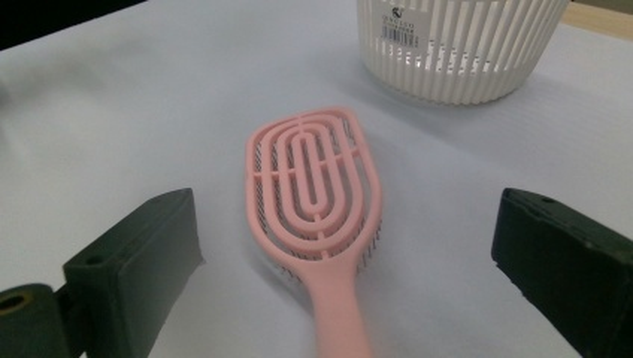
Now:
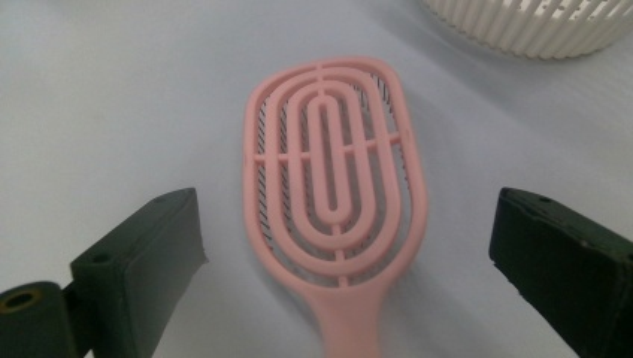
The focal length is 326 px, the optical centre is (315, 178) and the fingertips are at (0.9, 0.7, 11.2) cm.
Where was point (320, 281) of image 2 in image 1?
[307, 256]
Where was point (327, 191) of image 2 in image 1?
[309, 192]
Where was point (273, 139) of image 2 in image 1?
[267, 162]
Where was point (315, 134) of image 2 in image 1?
[298, 157]
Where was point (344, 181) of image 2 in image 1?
[320, 183]
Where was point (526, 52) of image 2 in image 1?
[452, 102]
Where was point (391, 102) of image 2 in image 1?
[352, 132]
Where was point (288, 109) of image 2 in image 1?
[278, 143]
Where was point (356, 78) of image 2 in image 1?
[326, 120]
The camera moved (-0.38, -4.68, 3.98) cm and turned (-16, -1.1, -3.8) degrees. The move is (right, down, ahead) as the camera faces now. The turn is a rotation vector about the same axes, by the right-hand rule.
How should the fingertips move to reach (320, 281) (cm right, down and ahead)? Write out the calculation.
Match in image 1: (307, 256)
Lens distortion: small
With the camera's turn undone = (307, 256) rotated by (16, 1.1, 3.8) degrees = (311, 163)
Shift in y = 163 - 281 = -118 px
Pixels from centre = 163 - 178 = -15 px
Depth = (focal length * move down - pixels from centre * move ahead) / shift = (326 * (-4.68) - (-15) * 3.98) / (-118) = (-1525.68 - (-59.7)) / (-118) = -1465.98 / (-118) = 12.4 cm
Right of the camera = (x - centre x) * depth / focal length = (320 - 315) * 12.4 / 326 = 0.2 cm
Down from the camera = (y - centre y) * depth / focal length = (281 - 178) * 12.4 / 326 = 3.9 cm
From the fingertips = (right, down, depth) - fingertips = (0.2, 3.9, 12.4) - (0.9, 0.7, 11.2) = (-0.7, 3.2, 1.2) cm
Would closing now pinch that exact spot? no
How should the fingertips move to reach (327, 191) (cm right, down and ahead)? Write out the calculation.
Match in image 1: (309, 192)
Lens distortion: small
With the camera's turn undone = (309, 192) rotated by (16, 1.1, 3.8) degrees = (317, 99)
Shift in y = 99 - 191 = -92 px
Pixels from centre = 99 - 178 = -79 px
Depth = (focal length * move down - pixels from centre * move ahead) / shift = (326 * (-4.68) - (-79) * 3.98) / (-92) = (-1525.68 - (-314.42)) / (-92) = -1211.26 / (-92) = 13.2 cm
Right of the camera = (x - centre x) * depth / focal length = (327 - 315) * 13.2 / 326 = 0.5 cm
Down from the camera = (y - centre y) * depth / focal length = (191 - 178) * 13.2 / 326 = 0.5 cm
From the fingertips = (right, down, depth) - fingertips = (0.5, 0.5, 13.2) - (0.9, 0.7, 11.2) = (-0.4, -0.2, 2.0) cm
Would closing now pinch that exact spot? no
